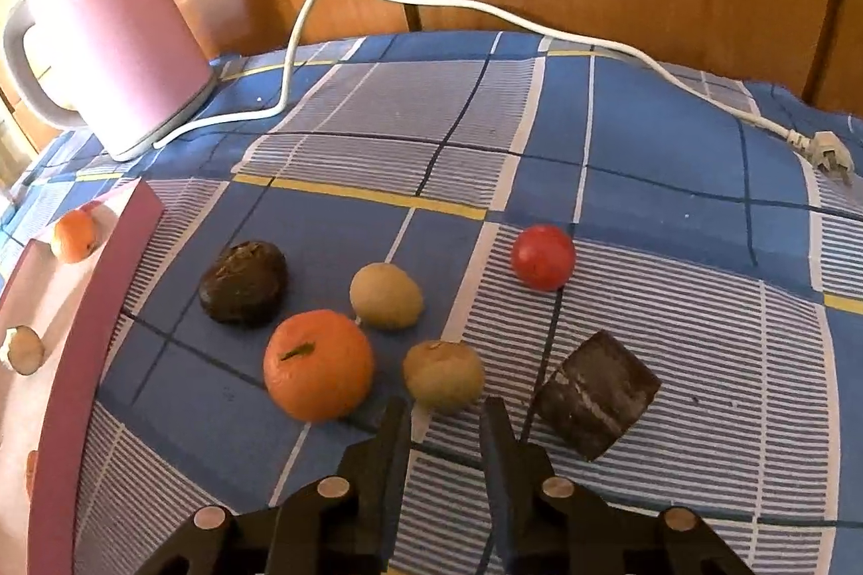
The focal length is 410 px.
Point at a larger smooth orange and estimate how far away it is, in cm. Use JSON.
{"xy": [318, 356], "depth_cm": 11.9}
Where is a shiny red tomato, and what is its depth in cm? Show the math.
Position in the image: (543, 251)
Edge pixels: (543, 225), (543, 290)
Size in the image = 290 - 225 = 65 px
True size ≈ 2.5 cm
Depth = focal length · true size / size in the image = 410 · 2.5 / 65 = 15.8 cm
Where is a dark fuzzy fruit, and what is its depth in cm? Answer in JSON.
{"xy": [240, 290], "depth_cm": 15.4}
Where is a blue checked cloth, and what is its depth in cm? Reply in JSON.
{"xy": [760, 443], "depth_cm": 11.0}
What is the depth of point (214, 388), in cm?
15.1
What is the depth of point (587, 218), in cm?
17.5
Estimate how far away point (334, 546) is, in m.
0.062
